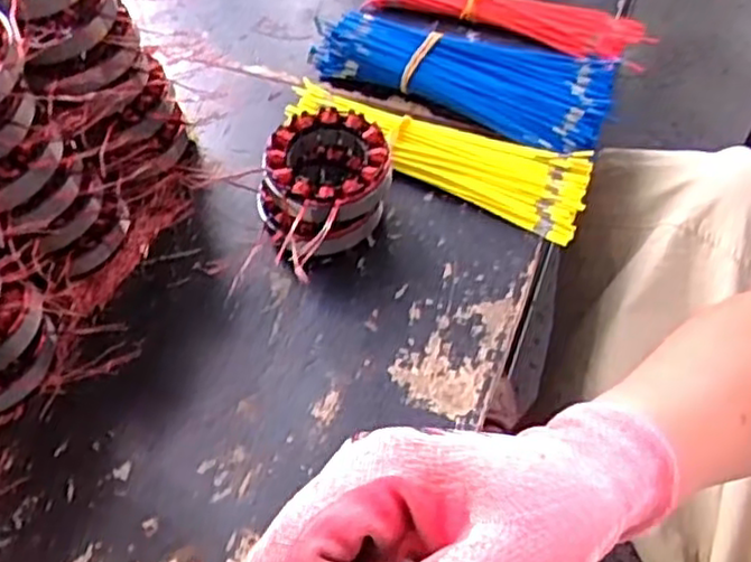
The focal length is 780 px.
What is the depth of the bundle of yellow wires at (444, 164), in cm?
60.1
